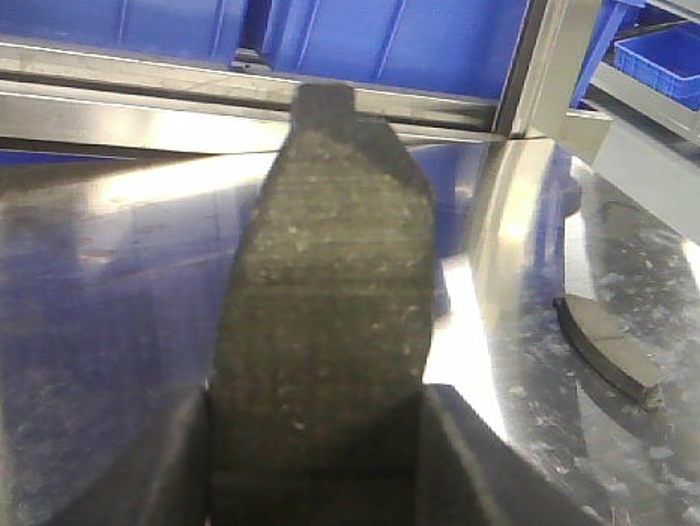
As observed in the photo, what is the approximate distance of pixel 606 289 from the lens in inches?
23.93

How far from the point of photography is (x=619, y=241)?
0.679 metres

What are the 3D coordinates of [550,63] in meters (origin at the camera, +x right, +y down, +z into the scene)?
(0.214, -0.214, 0.805)

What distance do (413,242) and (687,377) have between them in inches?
18.93

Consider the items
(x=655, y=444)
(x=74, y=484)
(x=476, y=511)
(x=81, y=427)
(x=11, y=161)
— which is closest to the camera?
(x=476, y=511)

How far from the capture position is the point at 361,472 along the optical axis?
0.369ft

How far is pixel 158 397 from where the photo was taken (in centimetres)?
43.2

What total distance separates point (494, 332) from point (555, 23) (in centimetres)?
40.1

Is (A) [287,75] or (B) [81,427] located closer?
(B) [81,427]

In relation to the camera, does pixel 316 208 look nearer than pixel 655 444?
Yes

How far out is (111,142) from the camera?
2.149 feet

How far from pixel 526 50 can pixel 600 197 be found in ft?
0.592

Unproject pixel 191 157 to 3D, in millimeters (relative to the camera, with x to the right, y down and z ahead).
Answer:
(-150, -100, 693)

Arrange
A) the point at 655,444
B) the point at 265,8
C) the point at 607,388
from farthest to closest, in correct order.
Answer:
the point at 265,8 → the point at 607,388 → the point at 655,444

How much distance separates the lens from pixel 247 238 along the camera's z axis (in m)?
0.108

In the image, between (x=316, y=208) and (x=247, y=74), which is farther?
(x=247, y=74)

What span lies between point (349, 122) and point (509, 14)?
0.796 metres

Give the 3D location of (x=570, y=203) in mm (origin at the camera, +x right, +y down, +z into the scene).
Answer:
(212, -58, 729)

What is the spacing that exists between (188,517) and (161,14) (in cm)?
72.3

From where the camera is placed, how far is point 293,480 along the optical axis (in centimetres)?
11.1

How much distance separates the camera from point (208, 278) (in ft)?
1.765

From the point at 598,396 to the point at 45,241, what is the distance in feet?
1.332

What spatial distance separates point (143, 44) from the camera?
751mm
